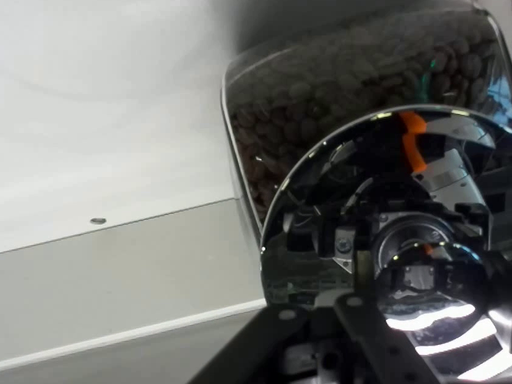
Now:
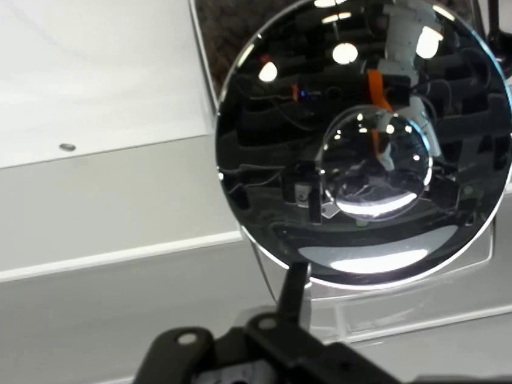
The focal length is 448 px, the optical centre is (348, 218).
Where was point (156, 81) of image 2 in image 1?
[183, 156]
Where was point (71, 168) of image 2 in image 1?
[101, 240]
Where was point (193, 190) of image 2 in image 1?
[224, 257]
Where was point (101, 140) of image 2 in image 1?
[130, 212]
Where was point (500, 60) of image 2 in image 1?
out of view
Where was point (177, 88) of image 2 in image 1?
[204, 160]
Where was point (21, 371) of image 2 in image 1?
out of view
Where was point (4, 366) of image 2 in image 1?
out of view
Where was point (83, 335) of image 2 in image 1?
out of view
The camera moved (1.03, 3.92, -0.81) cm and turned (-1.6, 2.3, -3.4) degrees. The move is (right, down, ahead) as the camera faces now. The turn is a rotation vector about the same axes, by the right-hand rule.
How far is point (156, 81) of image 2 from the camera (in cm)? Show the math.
Match in image 1: (183, 156)
Lens distortion: small
With the camera's turn undone = (183, 156) rotated by (1.6, -2.3, 3.4) degrees = (166, 132)
Parallax in y = 132 − 81 = 51 px
Pixels from centre = 132 − 218 = -86 px
Depth = (focal length × move down − pixels from centre × move ahead) / parallax = (448 × 3.92 − (-86) × (-0.81)) / 51 = (1756.16 − 69.66) / 51 = 1686.5 / 51 = 33.1 cm
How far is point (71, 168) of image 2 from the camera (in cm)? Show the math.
Match in image 1: (101, 240)
Lens distortion: small
With the camera's turn undone = (101, 240) rotated by (1.6, -2.3, 3.4) degrees = (77, 212)
Parallax in y = 212 − 168 = 44 px
Pixels from centre = 212 − 218 = -6 px
Depth = (focal length × move down − pixels from centre × move ahead) / parallax = (448 × 3.92 − (-6) × (-0.81)) / 44 = (1756.16 − 4.86) / 44 = 1751.3 / 44 = 39.8 cm
